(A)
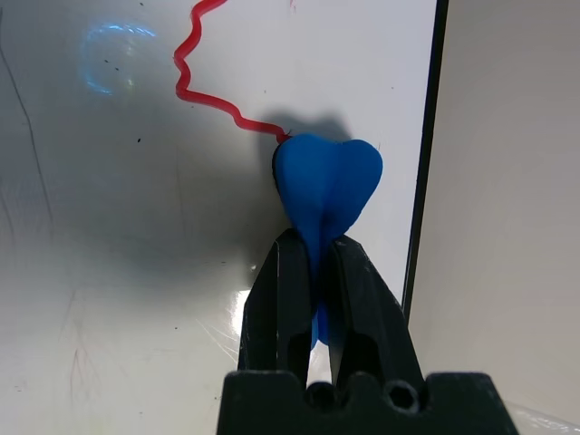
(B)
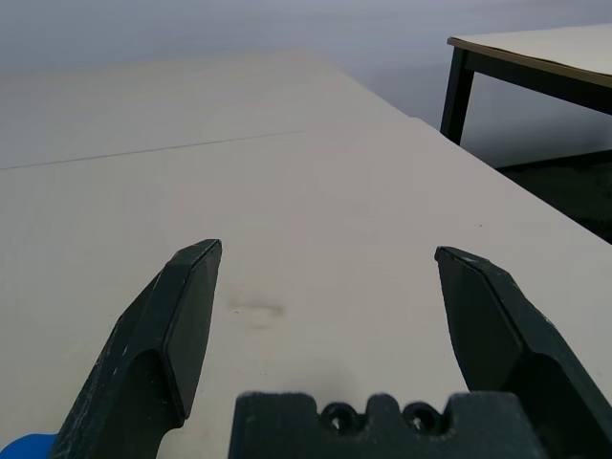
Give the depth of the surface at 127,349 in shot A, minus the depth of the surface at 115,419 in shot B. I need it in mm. 56 mm
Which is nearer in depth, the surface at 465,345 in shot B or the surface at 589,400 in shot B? the surface at 589,400 in shot B
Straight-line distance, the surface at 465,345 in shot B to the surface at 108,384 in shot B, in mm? 86 mm
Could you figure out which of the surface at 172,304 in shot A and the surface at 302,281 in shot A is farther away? the surface at 172,304 in shot A
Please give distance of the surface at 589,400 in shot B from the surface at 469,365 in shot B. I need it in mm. 33 mm
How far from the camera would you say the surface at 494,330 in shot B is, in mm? 87 mm
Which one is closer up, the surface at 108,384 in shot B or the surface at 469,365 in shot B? the surface at 108,384 in shot B
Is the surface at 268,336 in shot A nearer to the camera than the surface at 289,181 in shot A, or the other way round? the surface at 268,336 in shot A
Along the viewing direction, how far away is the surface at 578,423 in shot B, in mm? 68 mm
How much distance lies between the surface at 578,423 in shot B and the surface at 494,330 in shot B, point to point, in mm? 23 mm
